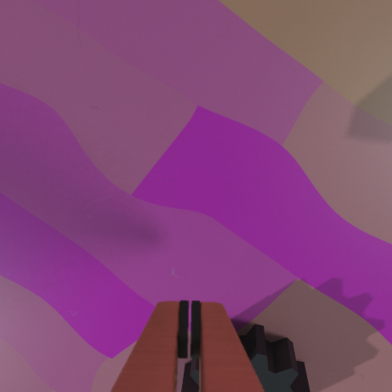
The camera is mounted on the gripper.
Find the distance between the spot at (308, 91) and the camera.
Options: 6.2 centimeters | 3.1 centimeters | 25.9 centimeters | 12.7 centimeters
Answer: 12.7 centimeters
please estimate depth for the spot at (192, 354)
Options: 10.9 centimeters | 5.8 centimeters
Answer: 10.9 centimeters
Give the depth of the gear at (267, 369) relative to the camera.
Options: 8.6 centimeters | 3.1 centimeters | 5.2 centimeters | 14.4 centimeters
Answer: 14.4 centimeters
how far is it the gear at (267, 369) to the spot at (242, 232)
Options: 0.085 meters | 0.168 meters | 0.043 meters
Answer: 0.043 meters
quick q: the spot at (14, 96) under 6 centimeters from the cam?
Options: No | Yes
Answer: No
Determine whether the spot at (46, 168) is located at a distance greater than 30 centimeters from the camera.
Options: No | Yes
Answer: No
